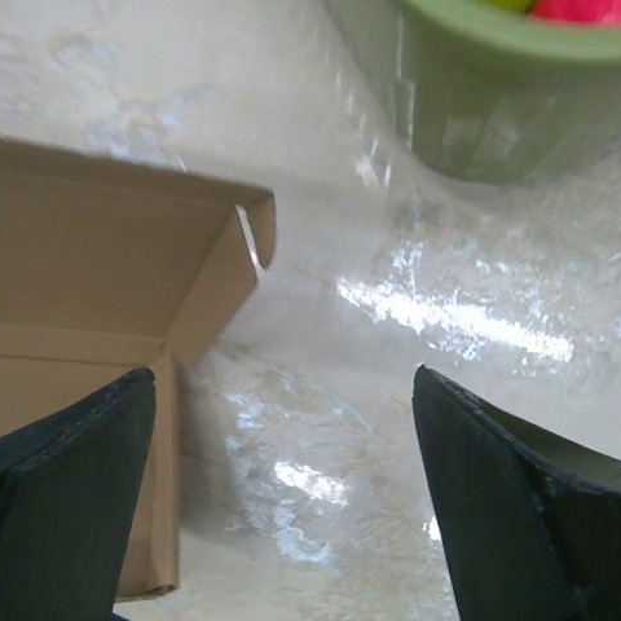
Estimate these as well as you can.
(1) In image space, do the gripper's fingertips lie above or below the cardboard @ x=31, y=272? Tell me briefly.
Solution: The gripper's fingertips appear below the cardboard @ x=31, y=272 in the picture.
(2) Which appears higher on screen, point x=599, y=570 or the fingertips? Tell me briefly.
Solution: In the photo, the fingertips appear higher than point x=599, y=570.
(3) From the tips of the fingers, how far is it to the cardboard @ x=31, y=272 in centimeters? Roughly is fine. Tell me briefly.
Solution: 15 centimeters, roughly.
